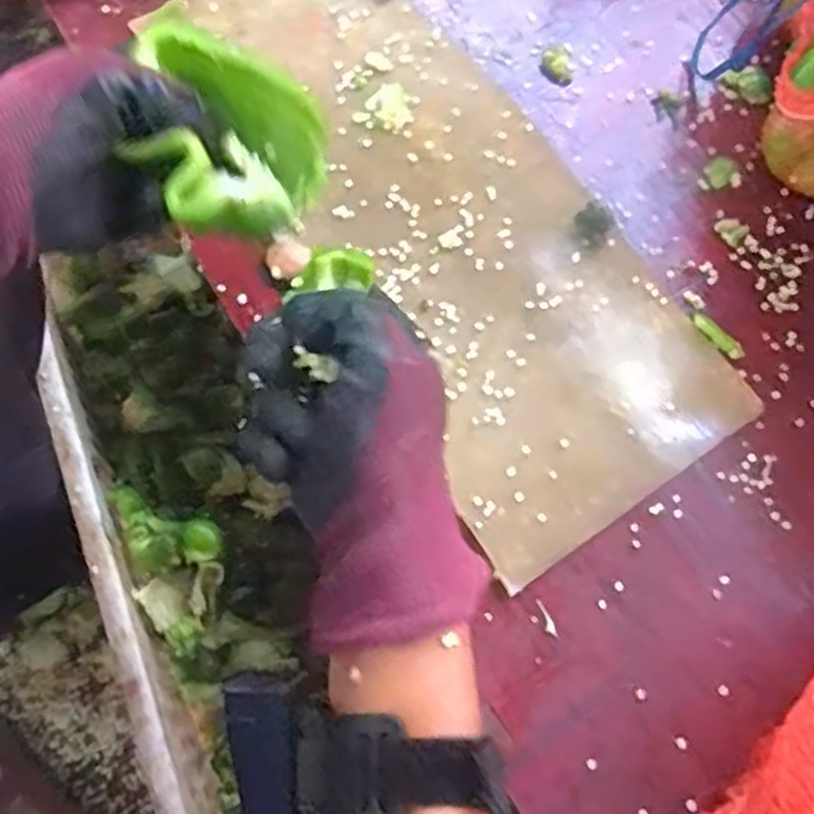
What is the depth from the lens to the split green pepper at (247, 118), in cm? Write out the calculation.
Edge pixels: (192, 22), (192, 233)
Actual size parallel to the image plane ≈ 9.4 cm
Size in the image = 233 - 22 = 211 px
Focal length ≈ 810 px
Distance from the camera = focal length · actual size / size in the image = 810 · 9.4 / 211 = 36.1 cm
